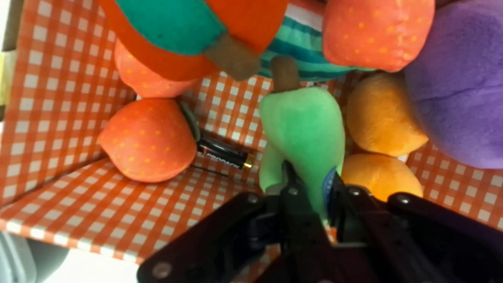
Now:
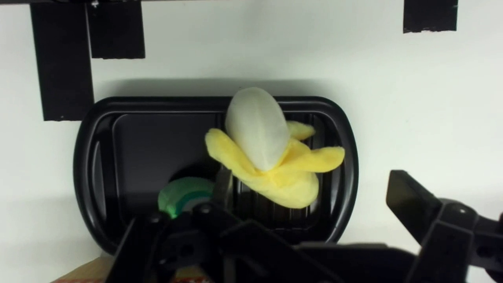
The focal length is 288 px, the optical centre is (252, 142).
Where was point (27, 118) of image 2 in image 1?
out of view
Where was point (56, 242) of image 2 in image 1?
out of view
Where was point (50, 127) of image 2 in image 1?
out of view
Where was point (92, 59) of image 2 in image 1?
out of view
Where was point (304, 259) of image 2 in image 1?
on the gripper
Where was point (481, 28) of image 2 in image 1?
out of view
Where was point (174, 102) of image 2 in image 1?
out of view
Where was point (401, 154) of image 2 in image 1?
out of view
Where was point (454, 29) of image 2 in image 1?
out of view
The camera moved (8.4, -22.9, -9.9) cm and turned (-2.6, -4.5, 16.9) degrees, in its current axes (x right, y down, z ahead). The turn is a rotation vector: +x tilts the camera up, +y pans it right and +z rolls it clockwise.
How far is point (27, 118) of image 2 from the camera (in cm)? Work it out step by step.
Match in image 1: out of view, so can't triangulate
Depth ≈ 27.6 cm
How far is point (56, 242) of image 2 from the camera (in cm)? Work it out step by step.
Match in image 1: out of view, so can't triangulate
Depth ≈ 30.0 cm
